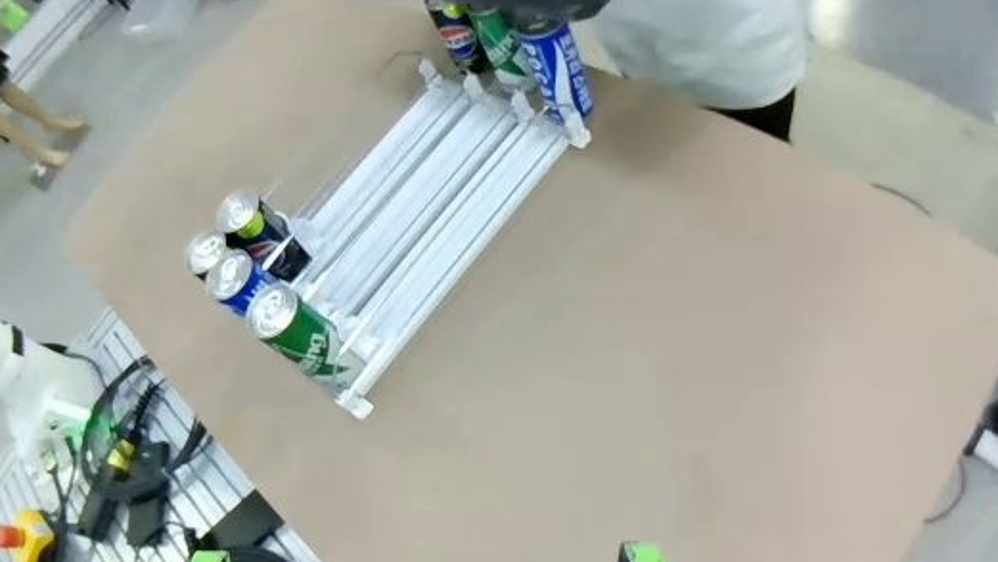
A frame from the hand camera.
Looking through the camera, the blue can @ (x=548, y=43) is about 62.9 cm away.
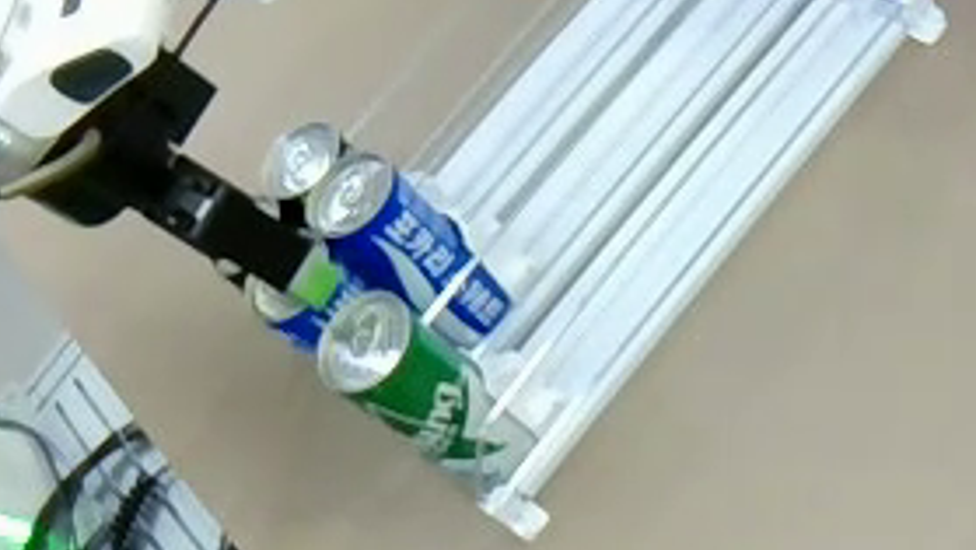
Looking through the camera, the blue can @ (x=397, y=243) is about 63.5 cm away.
